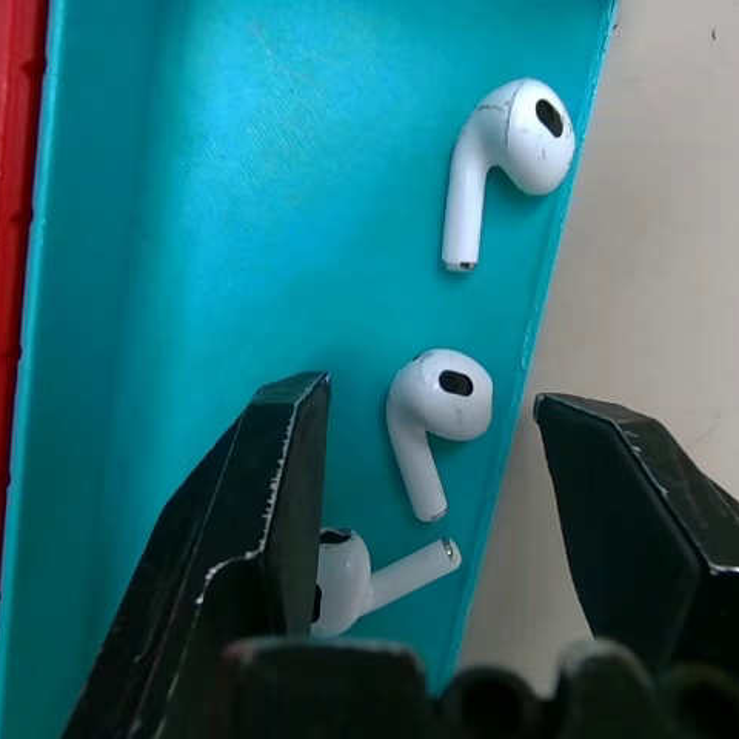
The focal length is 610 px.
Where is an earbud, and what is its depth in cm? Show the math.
Position in the image: (439, 396)
Opposite edges: (403, 478), (464, 356)
Span in the image = √((464 - 403)² + (478 - 356)²) = 136 px
Real span ≈ 2.4 cm
Distance = focal length × real span / span in the image = 610 × 2.4 / 136 = 10.8 cm
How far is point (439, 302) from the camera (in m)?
0.107
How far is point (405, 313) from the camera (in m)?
0.106
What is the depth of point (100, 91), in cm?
8.0
